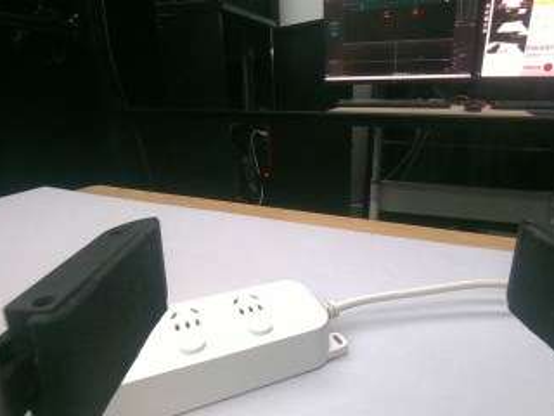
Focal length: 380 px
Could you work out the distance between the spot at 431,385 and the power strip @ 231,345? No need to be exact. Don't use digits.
thirteen centimetres
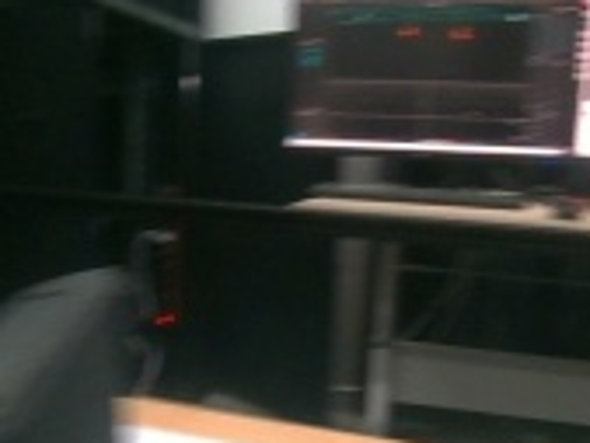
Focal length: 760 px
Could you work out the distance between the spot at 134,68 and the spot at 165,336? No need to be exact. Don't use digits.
eighty-five centimetres
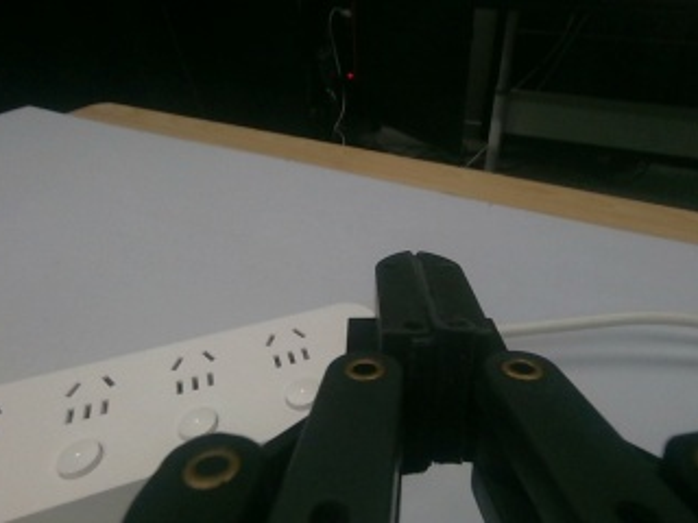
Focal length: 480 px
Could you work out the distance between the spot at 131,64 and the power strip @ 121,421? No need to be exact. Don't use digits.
one hundred fifty-six centimetres
